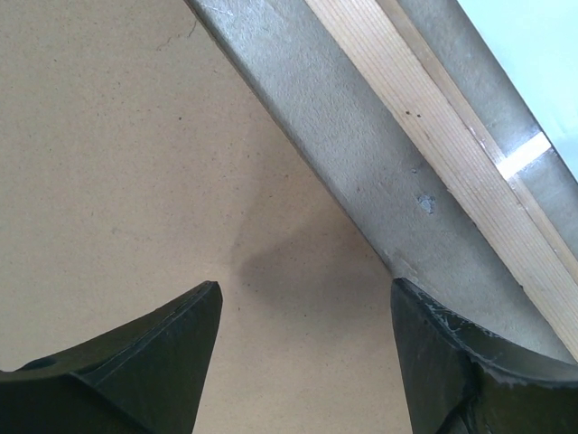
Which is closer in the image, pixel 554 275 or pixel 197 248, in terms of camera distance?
pixel 554 275

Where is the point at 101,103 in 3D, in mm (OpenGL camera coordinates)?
(-68, 41, -148)

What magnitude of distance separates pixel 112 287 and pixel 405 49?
160 millimetres

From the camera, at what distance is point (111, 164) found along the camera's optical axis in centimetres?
15.8

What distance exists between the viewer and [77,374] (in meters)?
0.07

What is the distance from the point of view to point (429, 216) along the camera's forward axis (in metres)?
0.14

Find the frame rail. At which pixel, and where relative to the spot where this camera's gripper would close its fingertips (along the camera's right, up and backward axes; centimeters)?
(443, 154), offset (3.8, 4.5, 3.8)

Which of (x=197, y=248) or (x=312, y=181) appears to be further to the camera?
(x=197, y=248)

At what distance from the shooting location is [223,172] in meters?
0.15

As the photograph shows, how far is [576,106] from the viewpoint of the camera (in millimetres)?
111

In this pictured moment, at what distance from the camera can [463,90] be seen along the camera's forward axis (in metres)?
0.12

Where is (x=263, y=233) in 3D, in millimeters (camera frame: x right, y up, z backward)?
(-10, -7, -154)

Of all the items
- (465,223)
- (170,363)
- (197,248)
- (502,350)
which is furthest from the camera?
(197,248)

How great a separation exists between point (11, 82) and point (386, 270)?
0.16 meters

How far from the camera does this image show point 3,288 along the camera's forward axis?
0.20 meters

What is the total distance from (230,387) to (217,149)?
12.0 cm

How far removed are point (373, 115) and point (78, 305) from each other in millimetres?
165

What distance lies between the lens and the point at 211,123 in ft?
0.46

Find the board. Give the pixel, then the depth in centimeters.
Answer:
(74, 136), 15.7 centimeters
